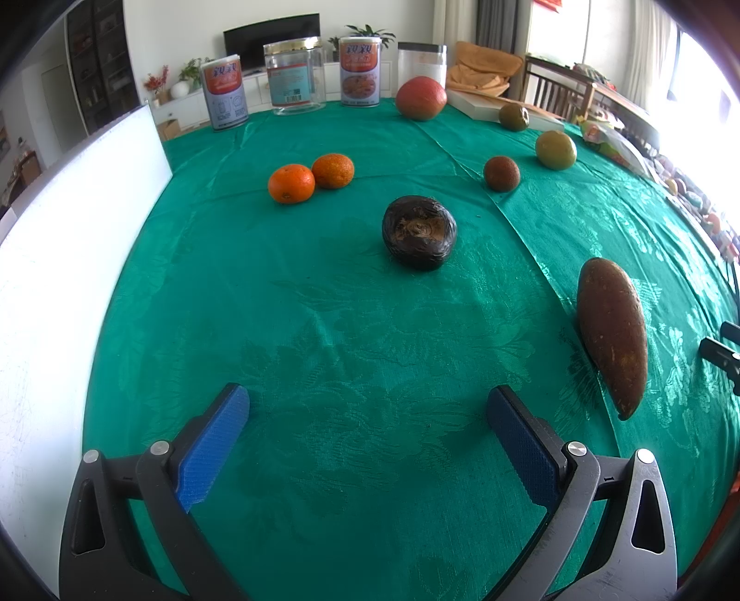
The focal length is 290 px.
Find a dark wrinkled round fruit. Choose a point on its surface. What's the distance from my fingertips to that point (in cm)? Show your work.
Where the fingertips would meet: at (365, 380), depth ~ 13.1 cm
Dark wrinkled round fruit: at (420, 230), depth ~ 14.3 cm
Ahead = object depth - fingertip depth = 14.3 - 13.1 = 1.2 cm
Right of the fingertips ~ 2.8 cm
Down from the fingertips ~ -7.4 cm
Distance = sqrt(ahead**2 + right**2 + down**2) = sqrt(1.2**2 + 2.8**2 + (-7.4)**2) = 8.0 cm
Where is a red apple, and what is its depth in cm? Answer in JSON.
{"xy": [420, 99], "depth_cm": 28.4}
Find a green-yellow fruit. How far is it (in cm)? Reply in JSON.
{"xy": [556, 149], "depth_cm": 23.0}
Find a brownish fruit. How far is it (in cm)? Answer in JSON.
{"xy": [499, 172], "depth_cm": 19.5}
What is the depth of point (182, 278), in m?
0.155
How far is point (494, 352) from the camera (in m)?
0.125
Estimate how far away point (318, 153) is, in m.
0.252
